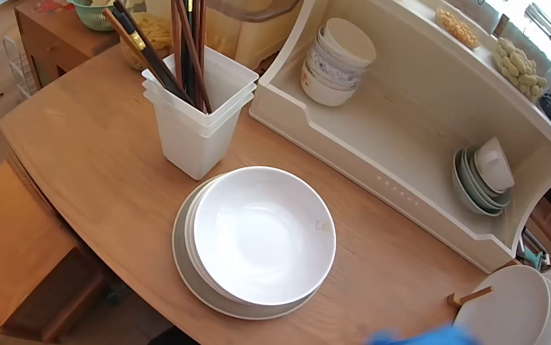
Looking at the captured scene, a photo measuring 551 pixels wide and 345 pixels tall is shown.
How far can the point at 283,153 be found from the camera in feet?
1.565

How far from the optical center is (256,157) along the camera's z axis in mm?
462

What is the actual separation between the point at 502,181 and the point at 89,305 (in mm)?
1136

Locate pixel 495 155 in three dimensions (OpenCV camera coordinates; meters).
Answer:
(0.391, -0.023, 0.418)

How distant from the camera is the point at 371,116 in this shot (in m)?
0.585

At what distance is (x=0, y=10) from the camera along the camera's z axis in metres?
1.464

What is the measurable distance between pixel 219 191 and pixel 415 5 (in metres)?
0.433

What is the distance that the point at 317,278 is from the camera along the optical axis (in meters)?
0.282

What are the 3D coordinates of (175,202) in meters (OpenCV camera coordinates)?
(-0.135, 0.042, 0.385)

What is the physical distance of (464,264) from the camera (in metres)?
0.436

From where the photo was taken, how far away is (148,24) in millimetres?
460

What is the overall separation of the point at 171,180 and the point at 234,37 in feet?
0.796

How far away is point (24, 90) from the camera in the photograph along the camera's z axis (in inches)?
41.32

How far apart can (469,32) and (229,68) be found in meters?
0.404

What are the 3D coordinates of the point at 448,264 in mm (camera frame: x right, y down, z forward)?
(304, 160, 435)

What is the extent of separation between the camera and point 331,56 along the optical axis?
46.3cm
